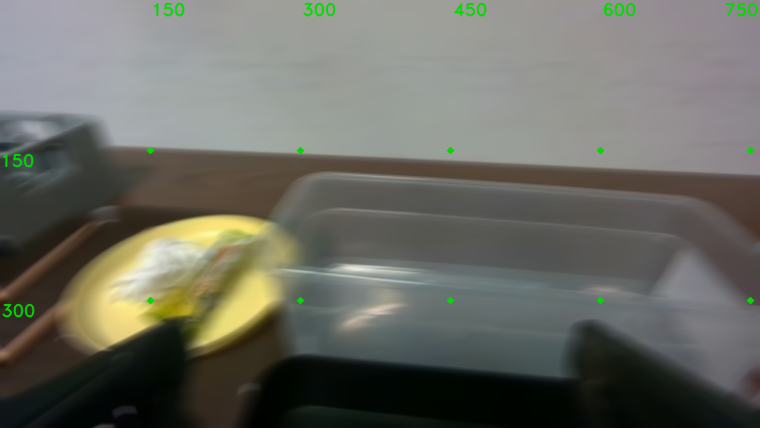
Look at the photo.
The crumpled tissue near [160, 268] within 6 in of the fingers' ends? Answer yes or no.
no
